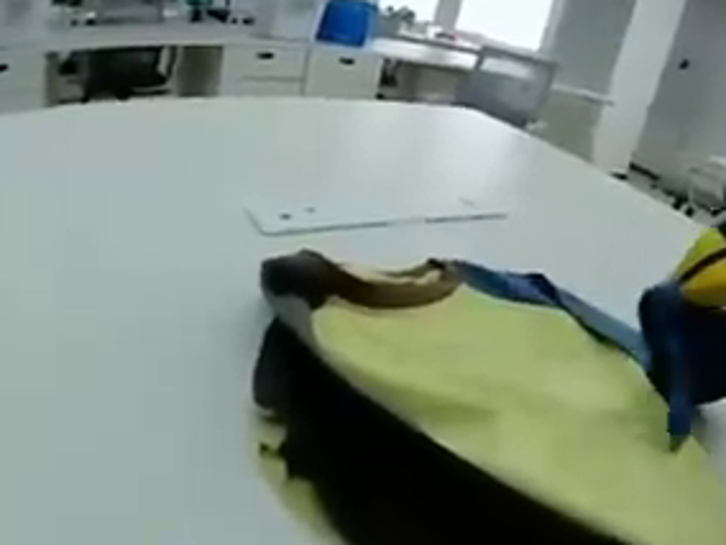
- Point column 461, row 29 or point column 665, row 454, farther from camera?
- Point column 461, row 29.
- From this vantage point, how far off is point column 599, row 90? Round it.
- 4.0 metres.
- What's the distance to point column 272, row 144 from the camera position? Round it.
- 0.7 metres.
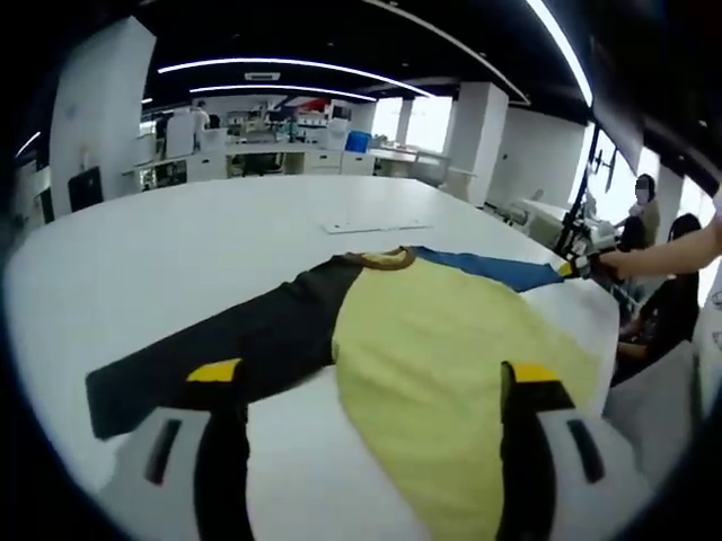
- Point column 516, row 163 or point column 495, row 86, farther from camera?
- Point column 516, row 163.
- From this vantage point, how far off is point column 359, row 169? Round it.
- 2.5 metres.
- What's the distance to point column 510, row 245 from the camera position? Round it.
- 0.6 metres.
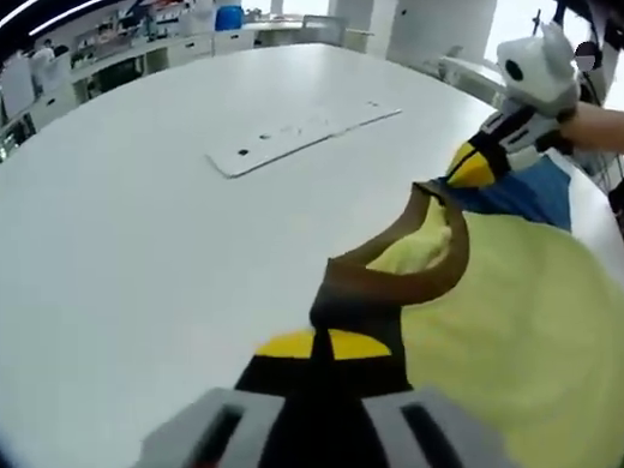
- Point column 433, row 112 or point column 342, row 228, farther from camera?
- Point column 433, row 112.
- From this vantage point, how far off is point column 450, row 216? Round it.
- 0.2 metres.
- What's the distance to point column 388, row 12 from the camera position? Round it.
- 2.9 metres.
